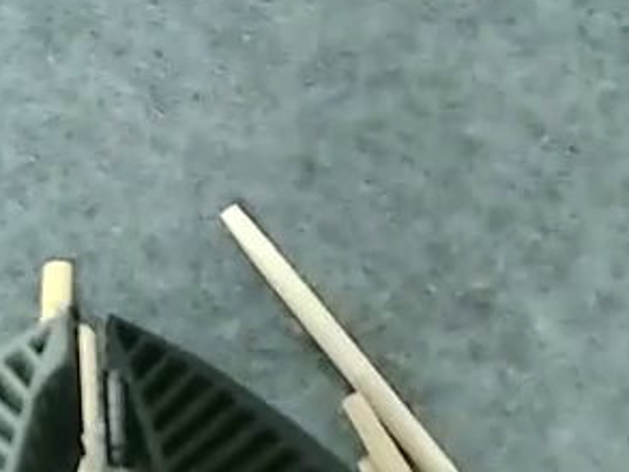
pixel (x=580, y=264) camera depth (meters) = 0.225
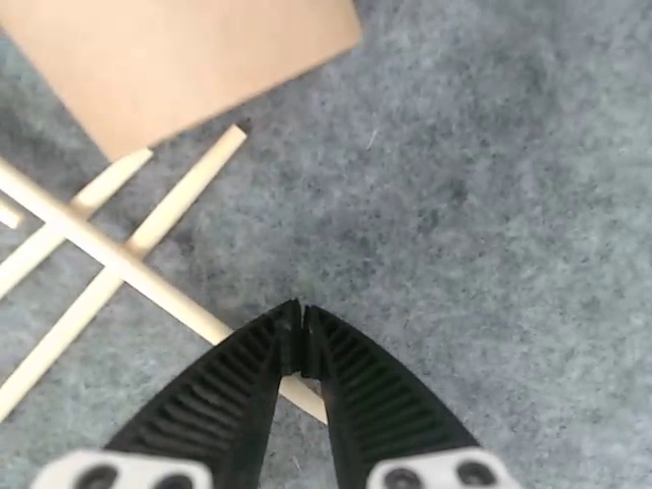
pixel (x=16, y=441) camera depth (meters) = 0.129
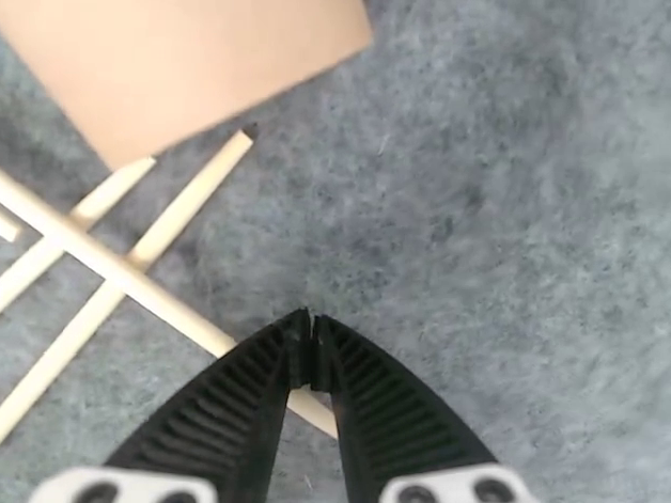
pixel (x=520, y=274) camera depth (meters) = 0.131
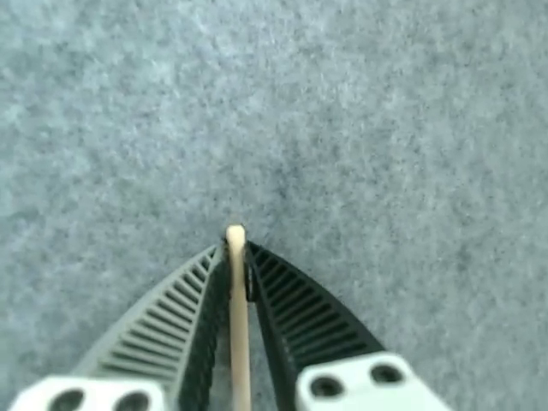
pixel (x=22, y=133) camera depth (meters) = 0.090
